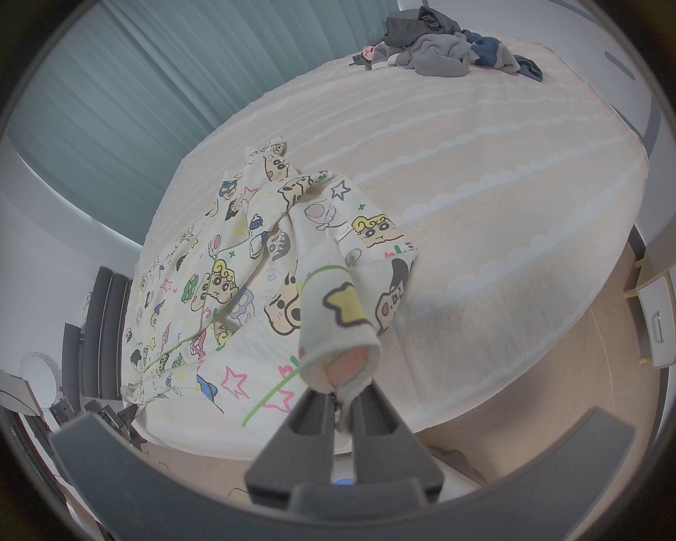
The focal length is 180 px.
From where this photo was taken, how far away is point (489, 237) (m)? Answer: About 0.123 m.
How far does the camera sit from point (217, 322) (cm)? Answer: Looks like 16.9 cm.
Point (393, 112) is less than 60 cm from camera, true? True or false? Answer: true
